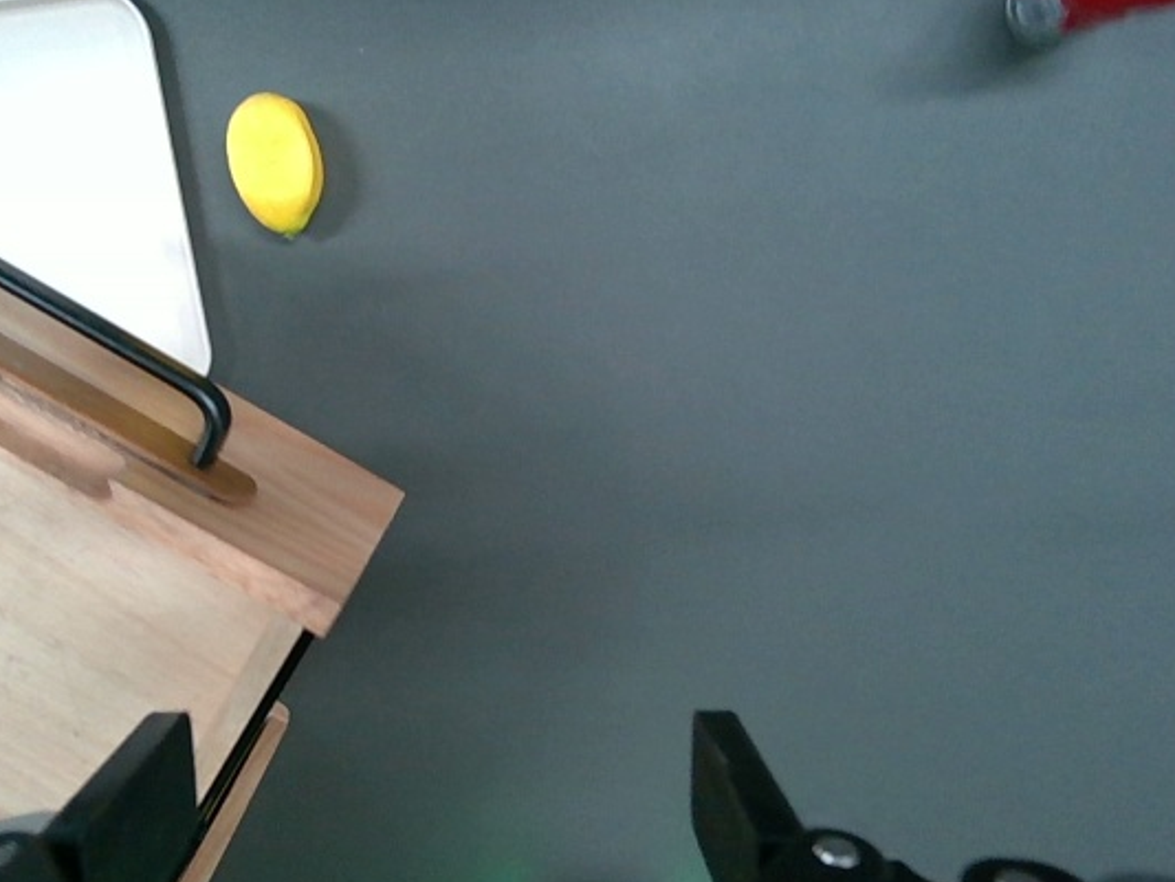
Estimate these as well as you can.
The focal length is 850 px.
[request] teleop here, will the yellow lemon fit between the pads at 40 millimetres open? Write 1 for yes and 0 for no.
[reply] 0
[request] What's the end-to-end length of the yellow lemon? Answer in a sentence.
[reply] Measured end to end, the yellow lemon is approximately 85 millimetres.
